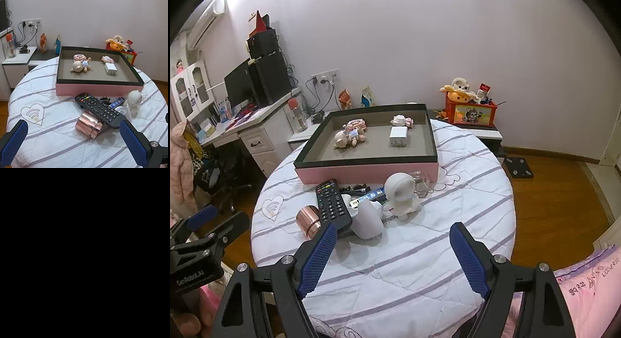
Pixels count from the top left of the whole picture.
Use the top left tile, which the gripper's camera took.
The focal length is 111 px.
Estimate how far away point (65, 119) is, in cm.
26.5
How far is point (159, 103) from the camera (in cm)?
32.1
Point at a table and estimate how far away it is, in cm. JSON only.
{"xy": [57, 150], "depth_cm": 20.6}
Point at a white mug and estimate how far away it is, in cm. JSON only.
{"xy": [125, 112], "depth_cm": 23.4}
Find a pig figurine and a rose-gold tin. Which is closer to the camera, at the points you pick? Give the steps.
Pig figurine: pixel (80, 65), depth ≈ 38.8 cm
Rose-gold tin: pixel (90, 126), depth ≈ 21.8 cm
Depths: 21.8 < 38.8
Closer: rose-gold tin
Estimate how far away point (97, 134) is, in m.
0.239
